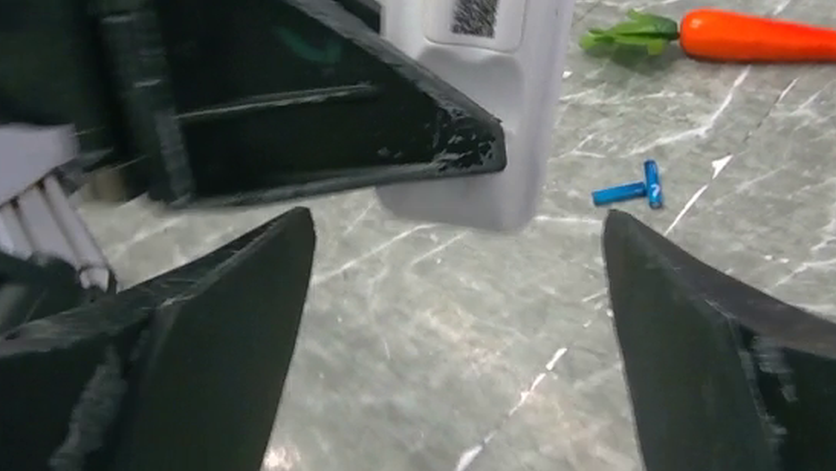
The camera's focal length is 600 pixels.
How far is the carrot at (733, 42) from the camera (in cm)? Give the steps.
Actual span ≈ 4.6 cm
Edge pixels: (732, 62), (737, 12)
Span in pixels = √((737 - 732)² + (62 - 12)²) = 50 px
Distance = focal length × actual span / span in pixels = 600 × 4.6 / 50 = 55.2 cm
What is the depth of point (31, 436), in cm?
5.7
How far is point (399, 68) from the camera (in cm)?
15.3
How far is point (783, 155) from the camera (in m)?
0.490
